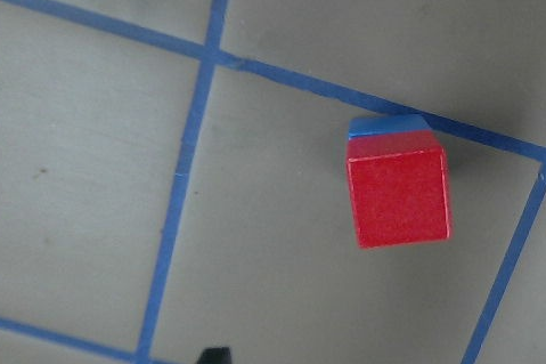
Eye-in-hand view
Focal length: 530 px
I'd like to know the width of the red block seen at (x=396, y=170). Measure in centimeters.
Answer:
~4.8 cm.
